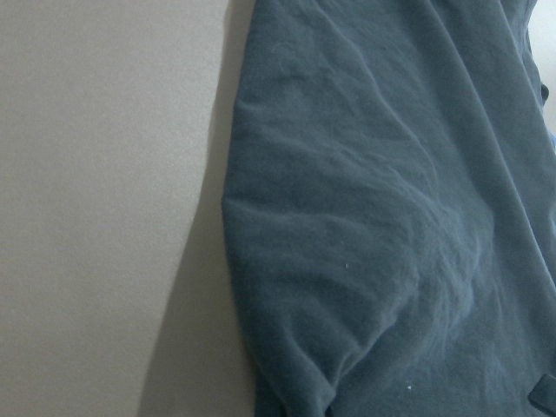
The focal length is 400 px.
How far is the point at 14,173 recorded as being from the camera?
0.439 ft

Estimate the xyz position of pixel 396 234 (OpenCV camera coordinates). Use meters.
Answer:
(0.059, 0.012, 0.202)

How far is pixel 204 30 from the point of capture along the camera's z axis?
19.0 centimetres

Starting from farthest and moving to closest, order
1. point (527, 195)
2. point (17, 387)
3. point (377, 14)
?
1. point (527, 195)
2. point (377, 14)
3. point (17, 387)

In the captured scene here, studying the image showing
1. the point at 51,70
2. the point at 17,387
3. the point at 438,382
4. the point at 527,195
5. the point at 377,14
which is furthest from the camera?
the point at 527,195

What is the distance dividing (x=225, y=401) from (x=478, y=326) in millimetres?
178

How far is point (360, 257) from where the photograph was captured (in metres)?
0.186

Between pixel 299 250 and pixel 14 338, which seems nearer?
pixel 14 338

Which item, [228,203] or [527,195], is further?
[527,195]

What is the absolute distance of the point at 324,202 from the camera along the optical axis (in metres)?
0.191

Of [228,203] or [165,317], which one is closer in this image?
[165,317]

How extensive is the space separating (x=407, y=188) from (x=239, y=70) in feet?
0.357

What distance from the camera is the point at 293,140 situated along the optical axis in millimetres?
194

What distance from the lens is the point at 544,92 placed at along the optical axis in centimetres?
42.2

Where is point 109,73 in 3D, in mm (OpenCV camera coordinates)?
(-67, -54, 159)

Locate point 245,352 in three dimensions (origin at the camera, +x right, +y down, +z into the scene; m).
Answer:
(-0.014, 0.060, 0.172)

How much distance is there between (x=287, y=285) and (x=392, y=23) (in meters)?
0.196

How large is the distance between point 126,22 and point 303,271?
128mm

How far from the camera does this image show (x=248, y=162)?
0.183m

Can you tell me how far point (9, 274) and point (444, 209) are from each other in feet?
0.740

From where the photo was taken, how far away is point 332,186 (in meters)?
0.195

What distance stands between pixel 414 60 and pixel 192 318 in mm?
220

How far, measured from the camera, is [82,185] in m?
0.146
